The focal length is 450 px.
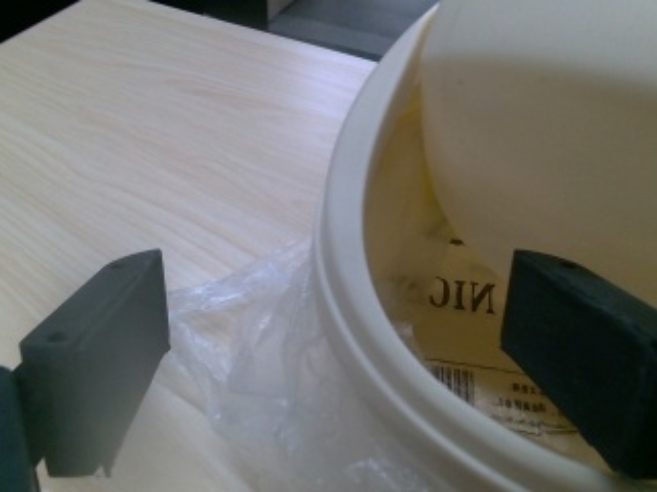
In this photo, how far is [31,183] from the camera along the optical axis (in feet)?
1.06

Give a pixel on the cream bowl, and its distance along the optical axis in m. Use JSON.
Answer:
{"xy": [395, 339], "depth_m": 0.088}

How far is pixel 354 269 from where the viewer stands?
0.315 ft

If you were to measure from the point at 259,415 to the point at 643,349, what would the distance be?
0.18m

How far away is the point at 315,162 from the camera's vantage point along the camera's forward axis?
1.074ft

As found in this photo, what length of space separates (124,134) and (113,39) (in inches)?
6.45

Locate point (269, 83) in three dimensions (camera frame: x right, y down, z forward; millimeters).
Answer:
(-52, -144, 390)

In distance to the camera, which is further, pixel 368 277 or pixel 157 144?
pixel 157 144

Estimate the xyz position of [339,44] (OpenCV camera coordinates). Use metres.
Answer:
(0.036, -0.682, 1.508)

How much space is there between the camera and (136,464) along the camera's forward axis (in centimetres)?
20.6

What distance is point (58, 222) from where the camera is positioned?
0.980ft

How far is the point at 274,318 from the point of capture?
0.25m

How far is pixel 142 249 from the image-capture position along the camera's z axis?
0.28 m

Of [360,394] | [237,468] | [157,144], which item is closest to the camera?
[360,394]

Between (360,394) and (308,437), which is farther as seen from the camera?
(308,437)

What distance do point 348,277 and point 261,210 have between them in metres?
0.21

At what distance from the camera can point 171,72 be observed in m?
0.41

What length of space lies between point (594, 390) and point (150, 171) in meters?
0.32
